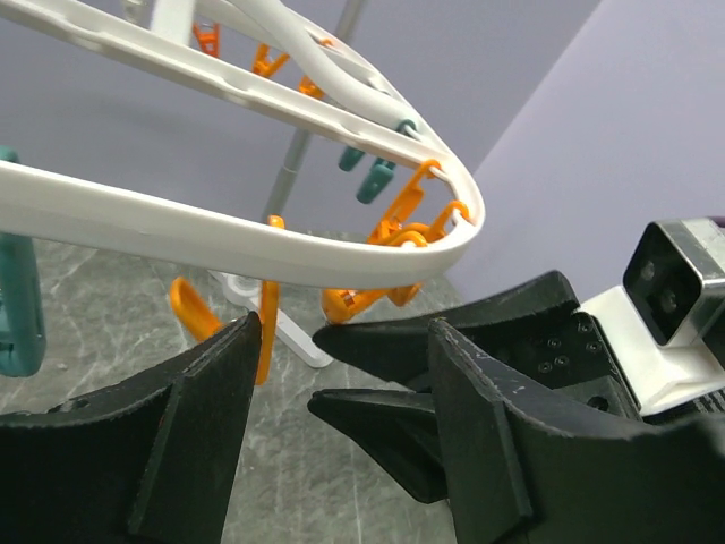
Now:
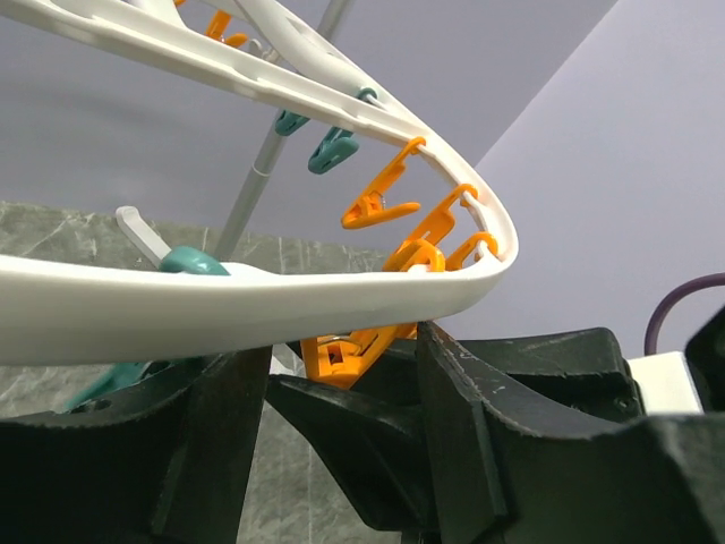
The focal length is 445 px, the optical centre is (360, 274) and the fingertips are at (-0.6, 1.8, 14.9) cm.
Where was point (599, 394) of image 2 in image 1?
[564, 323]
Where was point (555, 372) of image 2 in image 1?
[527, 312]
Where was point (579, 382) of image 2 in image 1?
[546, 315]
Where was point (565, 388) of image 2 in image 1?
[537, 322]
